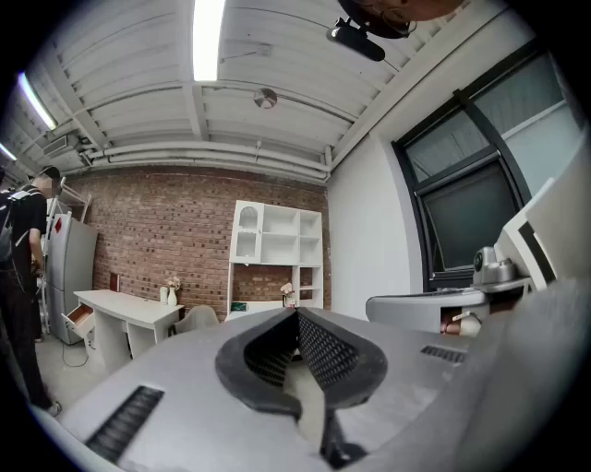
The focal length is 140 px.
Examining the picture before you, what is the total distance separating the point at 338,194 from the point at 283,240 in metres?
1.089

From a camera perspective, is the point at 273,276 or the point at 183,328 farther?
the point at 273,276

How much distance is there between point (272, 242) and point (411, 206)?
162.0 centimetres

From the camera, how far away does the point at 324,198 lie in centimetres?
226.1

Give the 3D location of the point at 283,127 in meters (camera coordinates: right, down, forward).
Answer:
(-0.167, -1.457, 1.582)

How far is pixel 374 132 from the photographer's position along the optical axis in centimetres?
132.9

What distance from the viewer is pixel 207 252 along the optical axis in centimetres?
152.1

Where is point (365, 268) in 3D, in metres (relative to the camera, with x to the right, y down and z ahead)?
(0.756, 0.359, 1.420)

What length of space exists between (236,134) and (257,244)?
64.04 inches

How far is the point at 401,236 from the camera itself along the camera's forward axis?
1063mm

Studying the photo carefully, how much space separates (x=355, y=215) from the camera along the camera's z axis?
1651mm

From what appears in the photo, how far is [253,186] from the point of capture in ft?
6.235

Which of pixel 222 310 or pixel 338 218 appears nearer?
pixel 222 310

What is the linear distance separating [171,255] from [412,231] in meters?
2.621

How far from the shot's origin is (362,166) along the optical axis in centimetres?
156.0

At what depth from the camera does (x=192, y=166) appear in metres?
1.657
